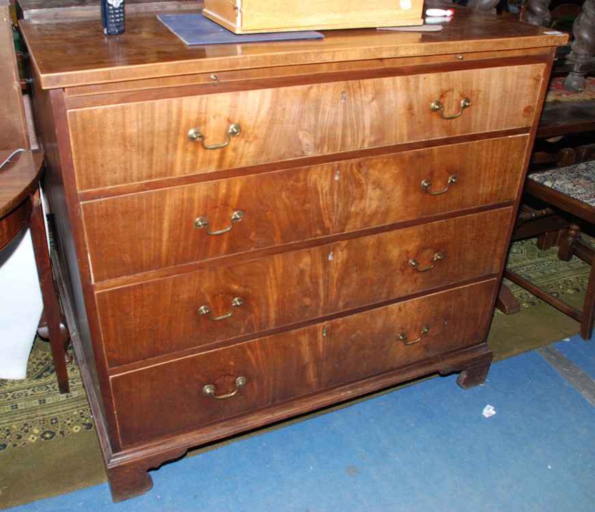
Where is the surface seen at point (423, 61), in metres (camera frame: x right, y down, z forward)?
(0.29, -0.45, 1.41)

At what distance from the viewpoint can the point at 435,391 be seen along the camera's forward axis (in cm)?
206

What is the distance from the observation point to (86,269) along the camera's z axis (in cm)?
131

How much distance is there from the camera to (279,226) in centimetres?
146

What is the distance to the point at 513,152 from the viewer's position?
1647 mm

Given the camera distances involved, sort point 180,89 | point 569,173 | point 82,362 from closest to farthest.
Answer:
point 180,89
point 82,362
point 569,173

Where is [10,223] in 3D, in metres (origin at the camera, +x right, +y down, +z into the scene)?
(-0.67, -0.08, 1.42)

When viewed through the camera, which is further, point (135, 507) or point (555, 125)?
point (555, 125)

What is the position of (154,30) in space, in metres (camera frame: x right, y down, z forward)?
(-0.34, -0.54, 1.45)

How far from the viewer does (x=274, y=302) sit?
1567 mm

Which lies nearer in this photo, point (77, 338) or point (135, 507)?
point (135, 507)

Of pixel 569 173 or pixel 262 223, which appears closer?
pixel 262 223

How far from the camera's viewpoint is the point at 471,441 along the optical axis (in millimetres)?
1884

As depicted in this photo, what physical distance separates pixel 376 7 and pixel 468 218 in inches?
24.3

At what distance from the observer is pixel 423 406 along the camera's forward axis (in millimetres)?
1998

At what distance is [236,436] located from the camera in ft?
6.14

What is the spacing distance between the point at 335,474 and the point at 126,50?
1.25 metres

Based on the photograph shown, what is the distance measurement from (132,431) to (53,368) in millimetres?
642

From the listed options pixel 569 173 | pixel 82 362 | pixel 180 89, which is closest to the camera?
pixel 180 89

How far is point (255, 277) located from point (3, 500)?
913 mm

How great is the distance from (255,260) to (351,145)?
14.1 inches

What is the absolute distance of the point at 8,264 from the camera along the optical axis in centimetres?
195

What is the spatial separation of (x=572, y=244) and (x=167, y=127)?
6.93ft
